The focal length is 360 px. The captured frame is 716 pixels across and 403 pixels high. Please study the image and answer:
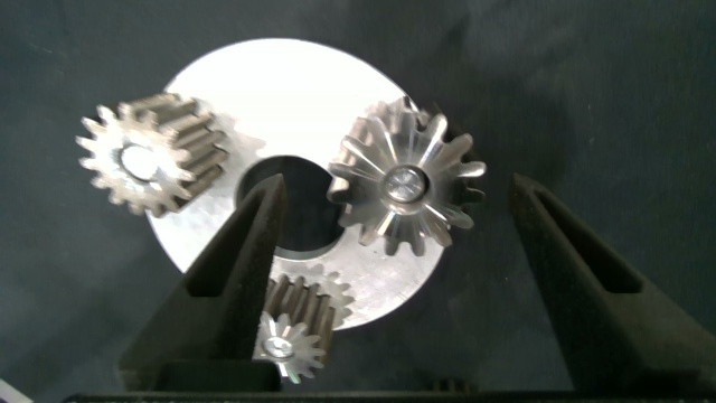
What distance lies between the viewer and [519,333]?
0.182 meters

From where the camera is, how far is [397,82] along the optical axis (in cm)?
13.9

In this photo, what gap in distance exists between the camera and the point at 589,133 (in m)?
0.139

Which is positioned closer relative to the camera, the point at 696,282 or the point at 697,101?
the point at 697,101

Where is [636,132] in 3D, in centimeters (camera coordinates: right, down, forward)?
(10.4, -2.6, 13.7)

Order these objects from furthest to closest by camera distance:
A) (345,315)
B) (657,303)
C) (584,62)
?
1. (345,315)
2. (584,62)
3. (657,303)

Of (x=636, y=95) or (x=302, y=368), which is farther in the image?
(x=302, y=368)

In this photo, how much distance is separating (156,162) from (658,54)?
0.587ft

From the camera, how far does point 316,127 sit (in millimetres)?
135

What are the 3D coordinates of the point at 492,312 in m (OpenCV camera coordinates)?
(0.064, 0.055, 0.179)

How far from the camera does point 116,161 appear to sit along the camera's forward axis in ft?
0.409

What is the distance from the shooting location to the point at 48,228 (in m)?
0.184

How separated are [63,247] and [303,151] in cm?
14.9

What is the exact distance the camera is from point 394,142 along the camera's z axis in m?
0.106

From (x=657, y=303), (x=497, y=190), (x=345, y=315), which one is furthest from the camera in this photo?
(x=345, y=315)

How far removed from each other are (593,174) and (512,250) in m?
0.045

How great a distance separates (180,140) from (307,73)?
0.050 metres

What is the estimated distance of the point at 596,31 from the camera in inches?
4.91

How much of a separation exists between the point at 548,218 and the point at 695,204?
0.317ft

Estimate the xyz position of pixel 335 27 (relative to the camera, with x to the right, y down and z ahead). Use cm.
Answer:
(-1.0, -6.4, 13.3)

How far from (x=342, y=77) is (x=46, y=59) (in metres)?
0.125

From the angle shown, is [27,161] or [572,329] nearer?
[572,329]

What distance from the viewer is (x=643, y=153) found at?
140mm
